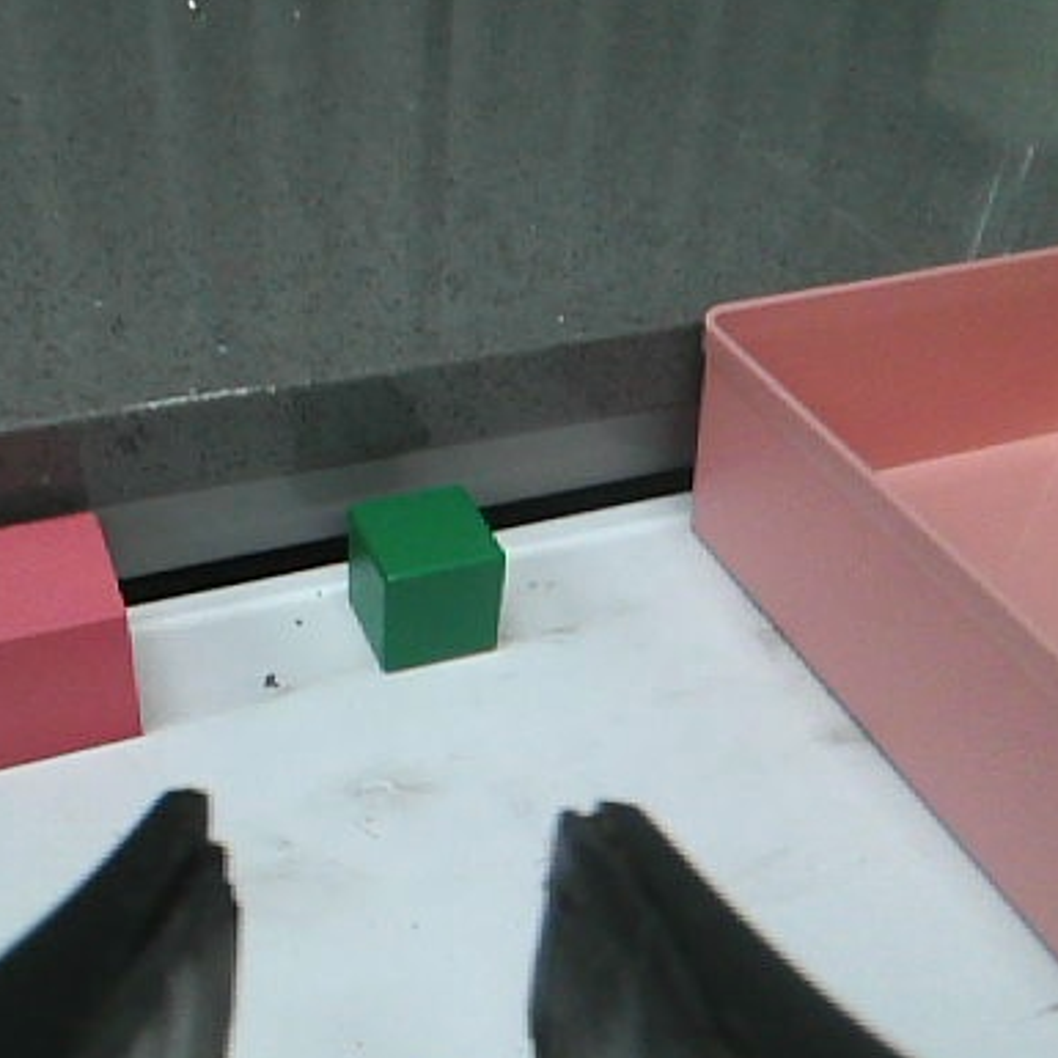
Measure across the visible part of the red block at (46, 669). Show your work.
Physical size ≈ 8.4 cm
Edges: (12, 525), (65, 750)
Size in the image = √((65 - 12)² + (750 - 525)²) = 231 px
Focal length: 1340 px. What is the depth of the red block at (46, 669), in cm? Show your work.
Depth = focal length · physical size / size in the image = 1340 · 8.4 / 231 = 48.7 cm
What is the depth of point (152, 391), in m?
0.503
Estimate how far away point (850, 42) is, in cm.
83.7
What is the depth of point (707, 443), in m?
0.561
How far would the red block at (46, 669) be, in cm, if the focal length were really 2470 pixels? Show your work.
Depth = focal length · physical size / size in the image = 2470 · 8.4 / 231 = 89.8 cm
